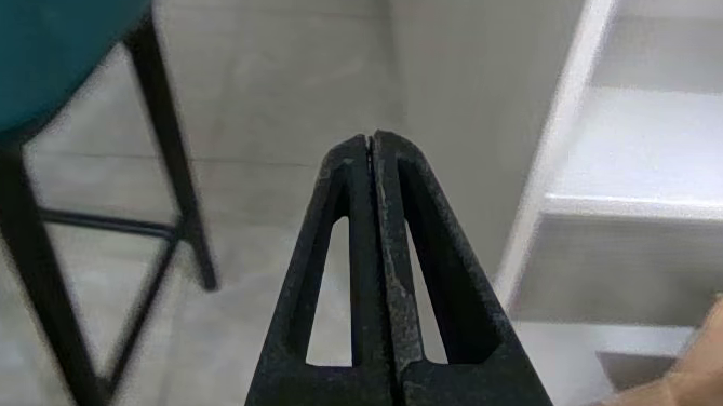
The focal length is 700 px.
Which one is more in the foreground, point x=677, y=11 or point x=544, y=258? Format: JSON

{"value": "point x=677, y=11"}

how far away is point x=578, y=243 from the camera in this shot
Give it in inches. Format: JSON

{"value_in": 40.0}

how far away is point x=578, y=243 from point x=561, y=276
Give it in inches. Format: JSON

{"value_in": 2.8}

